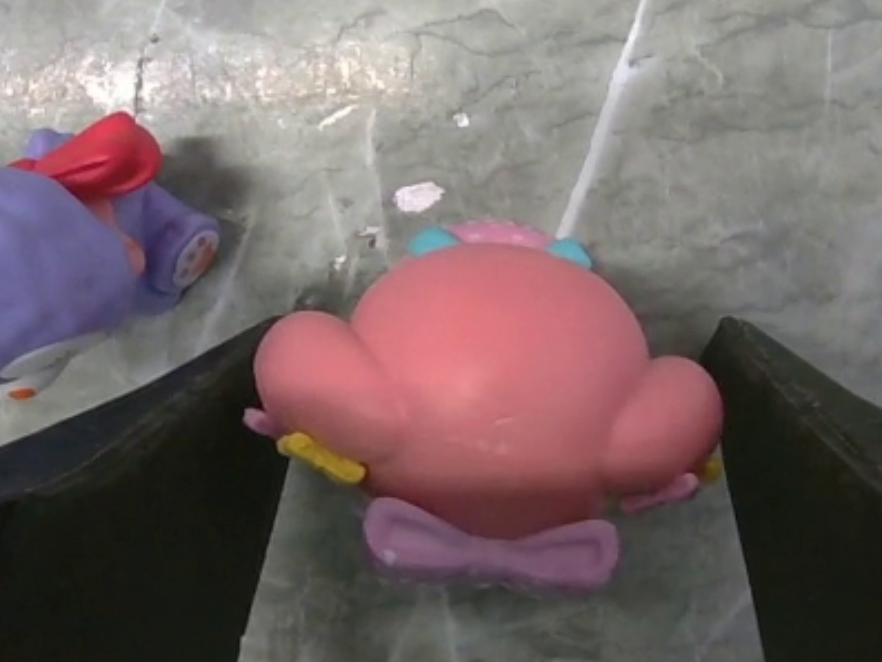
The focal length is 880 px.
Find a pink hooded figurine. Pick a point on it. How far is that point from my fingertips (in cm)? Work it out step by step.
Where the fingertips would meet: at (503, 344), depth ≈ 14.9 cm
Pink hooded figurine: at (489, 394), depth ≈ 9.8 cm
Ahead = object depth − fingertip depth = 9.8 − 14.9 = -5.1 cm
Right of the fingertips ≈ 0.0 cm
Down from the fingertips ≈ -0.1 cm
Total distance = √(ahead² + right² + down²) = √((-5.1)² + 0.0² + (-0.1)²) = 5.1 cm
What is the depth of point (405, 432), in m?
0.098
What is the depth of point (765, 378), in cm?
11.7
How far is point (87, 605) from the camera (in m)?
0.082
